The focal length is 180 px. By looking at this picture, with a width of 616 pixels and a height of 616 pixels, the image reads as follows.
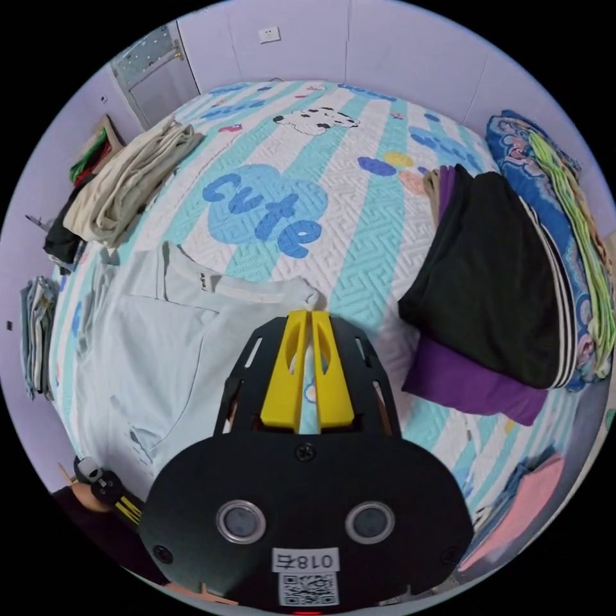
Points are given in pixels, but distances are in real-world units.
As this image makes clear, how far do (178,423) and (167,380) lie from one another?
0.197ft

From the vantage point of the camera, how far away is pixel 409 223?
8.75 inches

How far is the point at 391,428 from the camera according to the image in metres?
0.056

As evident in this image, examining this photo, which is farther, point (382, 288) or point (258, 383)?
point (382, 288)

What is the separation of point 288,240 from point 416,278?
170mm

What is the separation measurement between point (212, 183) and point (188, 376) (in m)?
0.321

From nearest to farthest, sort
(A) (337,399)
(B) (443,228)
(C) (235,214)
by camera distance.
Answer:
(A) (337,399)
(B) (443,228)
(C) (235,214)

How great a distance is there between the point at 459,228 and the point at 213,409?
0.369 m

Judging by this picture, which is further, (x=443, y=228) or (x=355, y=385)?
(x=443, y=228)

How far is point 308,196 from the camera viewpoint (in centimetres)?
23.7

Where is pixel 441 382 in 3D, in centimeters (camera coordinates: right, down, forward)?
(13.7, 7.1, 15.0)

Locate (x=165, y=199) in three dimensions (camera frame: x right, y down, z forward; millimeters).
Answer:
(-286, -225, 243)

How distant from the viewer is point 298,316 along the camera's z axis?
0.113 m

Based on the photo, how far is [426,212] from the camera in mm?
228

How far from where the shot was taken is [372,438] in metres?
0.047

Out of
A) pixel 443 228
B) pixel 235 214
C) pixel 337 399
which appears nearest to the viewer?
pixel 337 399

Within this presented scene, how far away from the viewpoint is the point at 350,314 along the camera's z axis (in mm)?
201

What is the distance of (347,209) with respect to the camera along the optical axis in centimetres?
23.1

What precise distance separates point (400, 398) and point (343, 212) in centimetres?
25.6

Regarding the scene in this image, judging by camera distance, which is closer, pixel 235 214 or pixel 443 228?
pixel 443 228

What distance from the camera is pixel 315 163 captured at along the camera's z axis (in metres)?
0.255

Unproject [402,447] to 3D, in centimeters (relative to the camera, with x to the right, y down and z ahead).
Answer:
(3.0, 4.2, 4.4)

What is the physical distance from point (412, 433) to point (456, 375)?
0.096 m
